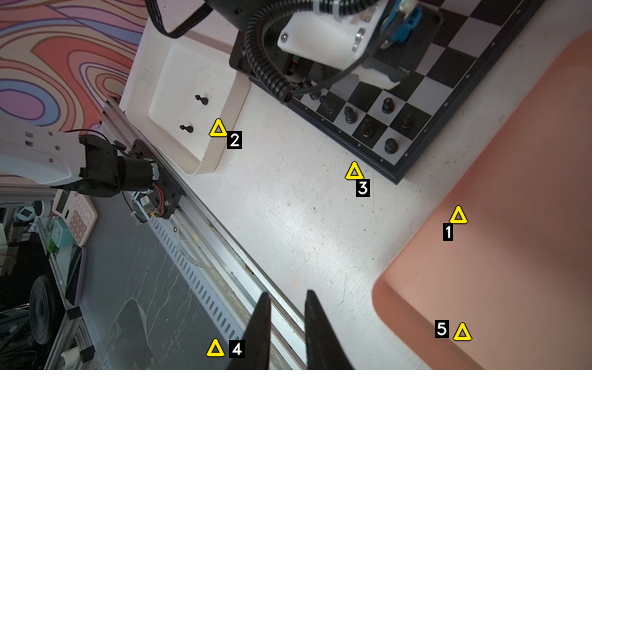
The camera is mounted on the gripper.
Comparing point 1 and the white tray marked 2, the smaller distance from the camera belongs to point 1.
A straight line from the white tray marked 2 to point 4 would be 33 centimetres long.
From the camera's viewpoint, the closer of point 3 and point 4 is point 3.
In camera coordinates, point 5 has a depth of 20 centimetres.
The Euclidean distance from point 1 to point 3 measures 11 centimetres.
